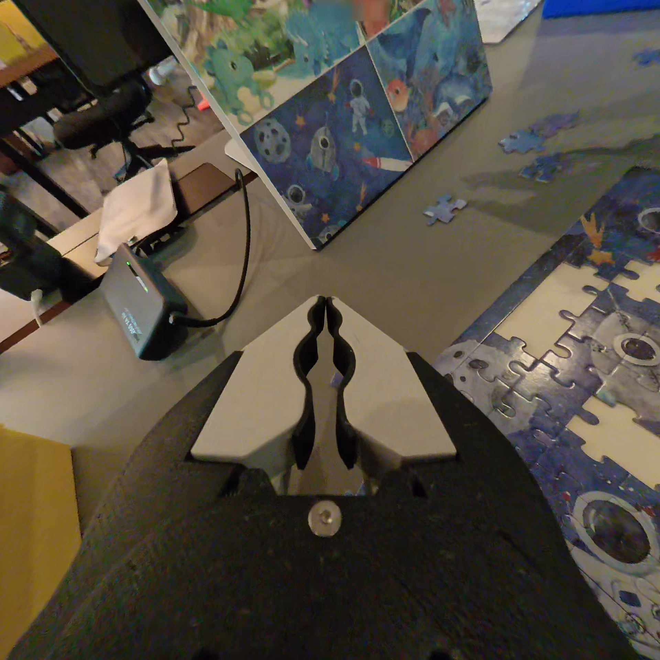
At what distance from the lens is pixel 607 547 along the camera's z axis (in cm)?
13.1

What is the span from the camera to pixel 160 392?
233mm

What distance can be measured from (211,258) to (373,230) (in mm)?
176

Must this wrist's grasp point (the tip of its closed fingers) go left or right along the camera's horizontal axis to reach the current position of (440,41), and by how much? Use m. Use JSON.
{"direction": "right", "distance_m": 0.112}

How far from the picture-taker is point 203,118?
2244mm

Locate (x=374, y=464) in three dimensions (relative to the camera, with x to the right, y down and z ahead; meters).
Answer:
(0.011, 0.034, 0.070)

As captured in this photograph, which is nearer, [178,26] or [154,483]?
[154,483]

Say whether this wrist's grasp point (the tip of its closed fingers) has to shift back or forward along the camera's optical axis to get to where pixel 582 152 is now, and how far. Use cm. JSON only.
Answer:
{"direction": "forward", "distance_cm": 10.4}

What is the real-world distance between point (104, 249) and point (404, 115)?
1.194ft

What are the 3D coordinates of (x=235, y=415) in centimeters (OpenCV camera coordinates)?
(-2.5, 2.3, 7.4)

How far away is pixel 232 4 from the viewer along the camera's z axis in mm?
195

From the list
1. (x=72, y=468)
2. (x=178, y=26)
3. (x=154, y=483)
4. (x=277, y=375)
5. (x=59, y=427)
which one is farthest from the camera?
(x=59, y=427)

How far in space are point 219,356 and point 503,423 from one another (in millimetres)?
214

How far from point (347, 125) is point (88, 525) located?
37.6cm

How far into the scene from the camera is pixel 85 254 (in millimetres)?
363

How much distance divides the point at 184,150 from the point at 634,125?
225.6 cm

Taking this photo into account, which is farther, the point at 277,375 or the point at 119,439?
the point at 119,439

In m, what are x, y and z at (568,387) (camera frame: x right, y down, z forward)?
(0.144, 0.035, 0.168)

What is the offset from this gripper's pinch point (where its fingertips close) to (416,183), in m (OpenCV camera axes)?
(0.090, -0.138, 0.136)

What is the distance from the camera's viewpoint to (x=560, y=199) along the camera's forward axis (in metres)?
0.236

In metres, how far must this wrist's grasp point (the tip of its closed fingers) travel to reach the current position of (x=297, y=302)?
0.100

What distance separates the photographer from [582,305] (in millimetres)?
190

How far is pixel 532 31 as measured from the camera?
386 millimetres

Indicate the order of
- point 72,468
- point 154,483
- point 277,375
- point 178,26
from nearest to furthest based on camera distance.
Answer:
point 154,483
point 277,375
point 178,26
point 72,468

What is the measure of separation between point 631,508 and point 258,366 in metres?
0.193

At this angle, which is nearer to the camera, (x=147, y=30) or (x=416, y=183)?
(x=147, y=30)

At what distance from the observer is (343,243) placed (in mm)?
270
